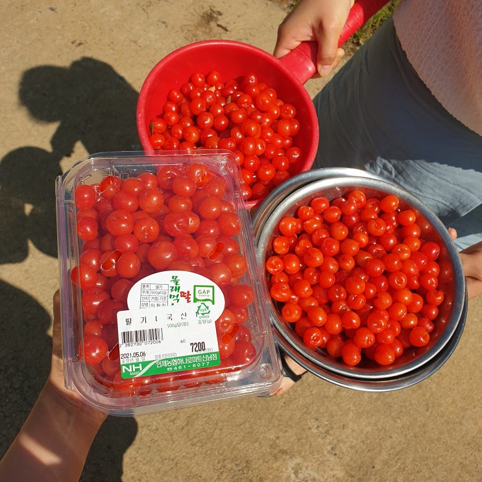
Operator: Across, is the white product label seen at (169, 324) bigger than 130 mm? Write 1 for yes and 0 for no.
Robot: 0
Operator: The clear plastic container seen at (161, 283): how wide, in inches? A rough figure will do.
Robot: 6
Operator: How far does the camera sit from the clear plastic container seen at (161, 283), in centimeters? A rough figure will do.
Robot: 47
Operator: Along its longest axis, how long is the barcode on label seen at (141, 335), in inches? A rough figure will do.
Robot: 1
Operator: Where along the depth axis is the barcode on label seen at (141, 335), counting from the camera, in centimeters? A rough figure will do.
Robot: 46
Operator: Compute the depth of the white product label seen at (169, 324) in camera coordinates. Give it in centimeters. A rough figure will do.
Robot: 46
